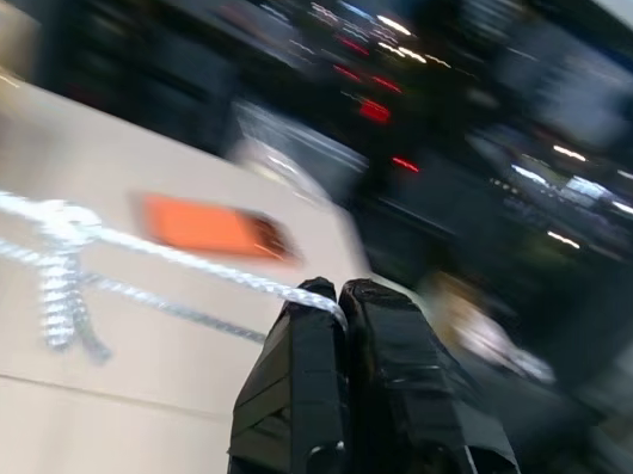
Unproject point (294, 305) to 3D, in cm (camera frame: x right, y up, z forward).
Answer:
(-0.4, -1.2, 8.0)

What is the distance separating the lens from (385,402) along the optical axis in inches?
2.37

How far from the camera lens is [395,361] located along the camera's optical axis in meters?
0.06

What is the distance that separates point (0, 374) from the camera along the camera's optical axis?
0.27 m

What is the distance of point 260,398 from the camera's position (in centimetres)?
6.3

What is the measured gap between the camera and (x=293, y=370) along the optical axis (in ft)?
0.21

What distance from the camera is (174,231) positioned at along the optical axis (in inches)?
18.46

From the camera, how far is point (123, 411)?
283 mm

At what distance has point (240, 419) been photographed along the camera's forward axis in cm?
6.2

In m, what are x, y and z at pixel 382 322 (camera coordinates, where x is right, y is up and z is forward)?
(0.010, -0.013, 0.073)

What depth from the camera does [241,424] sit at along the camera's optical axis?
0.06m

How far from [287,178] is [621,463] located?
81.0cm

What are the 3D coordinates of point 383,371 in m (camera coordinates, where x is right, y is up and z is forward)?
(0.009, -0.018, 0.063)
